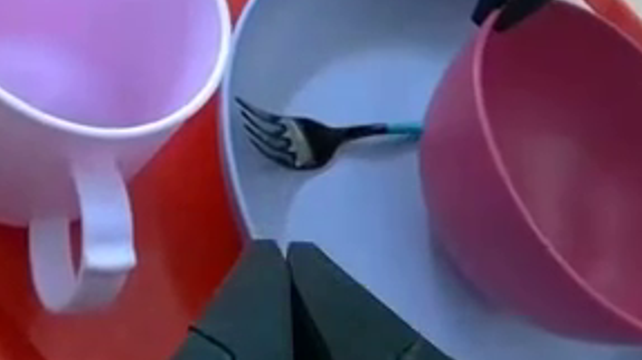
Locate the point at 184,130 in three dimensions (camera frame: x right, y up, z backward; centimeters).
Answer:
(-5.8, 2.1, -30.0)

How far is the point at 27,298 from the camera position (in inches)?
9.35

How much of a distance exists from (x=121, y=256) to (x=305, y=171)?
14.9 cm

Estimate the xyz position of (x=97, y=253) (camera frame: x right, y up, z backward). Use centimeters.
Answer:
(-5.6, -1.8, -17.5)

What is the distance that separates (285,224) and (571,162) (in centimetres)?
13.7

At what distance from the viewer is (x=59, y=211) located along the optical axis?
205 millimetres

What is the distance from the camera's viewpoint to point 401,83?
377mm

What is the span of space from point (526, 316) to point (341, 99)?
0.131m

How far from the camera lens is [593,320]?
0.857 feet

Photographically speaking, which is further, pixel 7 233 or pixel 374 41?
pixel 374 41

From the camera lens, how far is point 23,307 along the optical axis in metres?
0.235

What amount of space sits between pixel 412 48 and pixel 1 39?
21.6 centimetres

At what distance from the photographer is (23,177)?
195 millimetres

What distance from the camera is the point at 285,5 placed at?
1.073 ft

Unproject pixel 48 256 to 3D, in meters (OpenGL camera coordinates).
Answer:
(-0.082, -0.023, -0.211)

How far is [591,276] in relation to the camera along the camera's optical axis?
12.70 inches

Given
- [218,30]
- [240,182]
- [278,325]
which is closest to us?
[278,325]

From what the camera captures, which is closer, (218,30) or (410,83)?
(218,30)

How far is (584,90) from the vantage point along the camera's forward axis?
0.338 metres

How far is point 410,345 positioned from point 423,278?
0.261 meters

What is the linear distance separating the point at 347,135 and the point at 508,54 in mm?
78

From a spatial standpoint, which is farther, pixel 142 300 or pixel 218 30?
pixel 142 300

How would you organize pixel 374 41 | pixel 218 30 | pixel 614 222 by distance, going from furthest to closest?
pixel 374 41 > pixel 614 222 > pixel 218 30
